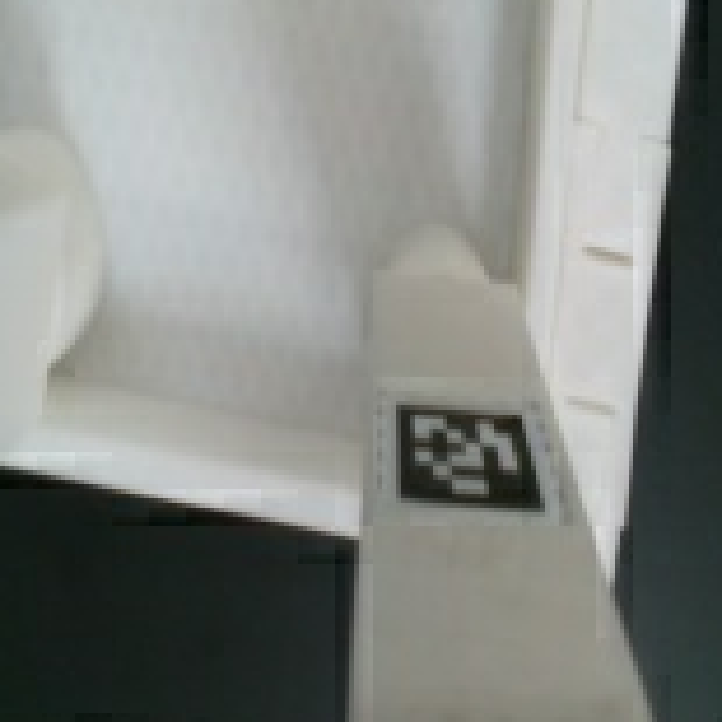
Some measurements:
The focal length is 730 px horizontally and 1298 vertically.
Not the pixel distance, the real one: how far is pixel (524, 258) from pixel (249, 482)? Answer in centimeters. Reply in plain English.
A straight line from pixel (524, 258) to pixel (249, 482) would be 7.4 cm long.
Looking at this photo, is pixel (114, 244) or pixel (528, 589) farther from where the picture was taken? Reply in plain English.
When pixel (114, 244) and pixel (528, 589) are compared by camera distance, the farther is pixel (114, 244).
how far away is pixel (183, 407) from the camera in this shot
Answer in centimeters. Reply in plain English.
The estimated depth of pixel (183, 407) from the camera is 19.8 cm.
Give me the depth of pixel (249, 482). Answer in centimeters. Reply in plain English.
Pixel (249, 482) has a depth from the camera of 18.6 cm.
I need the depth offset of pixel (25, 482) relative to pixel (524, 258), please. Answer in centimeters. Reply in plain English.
Pixel (25, 482) is farther from the camera than pixel (524, 258) by 3.7 cm.
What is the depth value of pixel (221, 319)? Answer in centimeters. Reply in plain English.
Measured from the camera, pixel (221, 319) is 19.6 cm away.
